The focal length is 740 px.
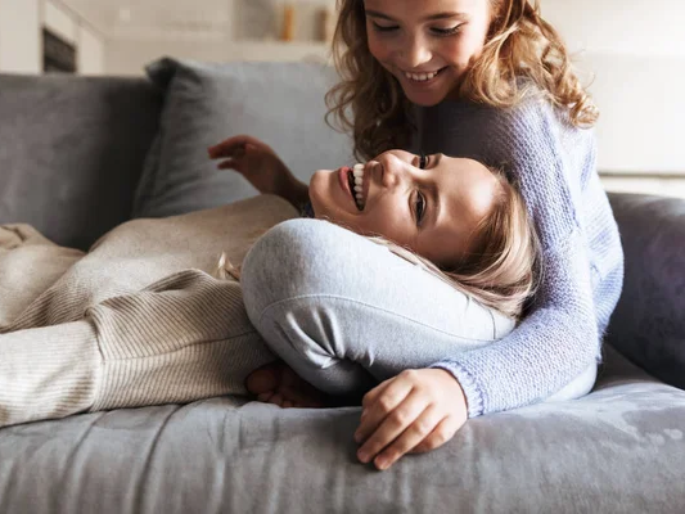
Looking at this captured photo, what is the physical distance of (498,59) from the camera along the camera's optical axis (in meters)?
1.17

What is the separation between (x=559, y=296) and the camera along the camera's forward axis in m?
0.95

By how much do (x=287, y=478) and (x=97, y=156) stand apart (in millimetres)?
1149

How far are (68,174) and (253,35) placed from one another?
272 centimetres

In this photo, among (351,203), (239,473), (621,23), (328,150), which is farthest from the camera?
(621,23)

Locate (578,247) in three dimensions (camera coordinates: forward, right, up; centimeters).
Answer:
(100, 32, 1)

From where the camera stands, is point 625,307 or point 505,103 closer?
point 505,103

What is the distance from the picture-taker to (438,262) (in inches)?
39.7

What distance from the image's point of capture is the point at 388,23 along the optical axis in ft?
3.85

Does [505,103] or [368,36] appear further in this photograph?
[368,36]

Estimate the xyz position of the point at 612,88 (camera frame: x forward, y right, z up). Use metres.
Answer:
(3.66, 1.33, 0.83)

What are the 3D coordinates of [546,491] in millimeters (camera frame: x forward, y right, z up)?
(695, 191, -219)

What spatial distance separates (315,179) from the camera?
42.7 inches

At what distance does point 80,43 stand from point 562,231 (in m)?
3.32

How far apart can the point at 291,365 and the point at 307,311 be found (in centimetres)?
12

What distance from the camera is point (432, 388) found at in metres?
0.74

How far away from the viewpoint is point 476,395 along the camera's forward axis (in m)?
0.78

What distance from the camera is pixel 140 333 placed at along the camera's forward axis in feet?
2.67

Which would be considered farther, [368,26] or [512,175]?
[368,26]

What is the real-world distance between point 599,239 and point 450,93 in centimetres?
34

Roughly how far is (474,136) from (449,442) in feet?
1.81

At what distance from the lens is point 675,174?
12.1ft

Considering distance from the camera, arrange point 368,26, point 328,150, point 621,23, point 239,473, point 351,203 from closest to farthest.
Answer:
point 239,473, point 351,203, point 368,26, point 328,150, point 621,23
